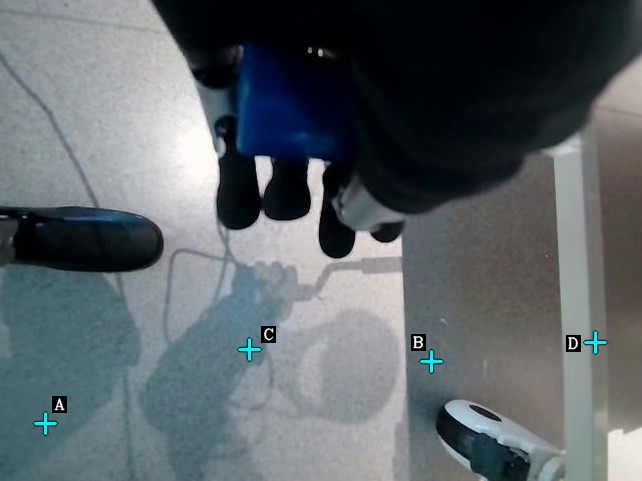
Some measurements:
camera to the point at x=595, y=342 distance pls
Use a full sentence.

The point at x=595, y=342 has a depth from the camera of 32.7 centimetres.

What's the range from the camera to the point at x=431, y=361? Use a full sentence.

In camera coordinates, the point at x=431, y=361 has a depth of 47.9 centimetres.

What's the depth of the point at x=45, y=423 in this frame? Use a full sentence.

The range from the camera to the point at x=45, y=423 is 33.1 centimetres.

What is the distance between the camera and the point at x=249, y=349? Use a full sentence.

From the viewpoint of this photo, the point at x=249, y=349 is 39.8 centimetres away.

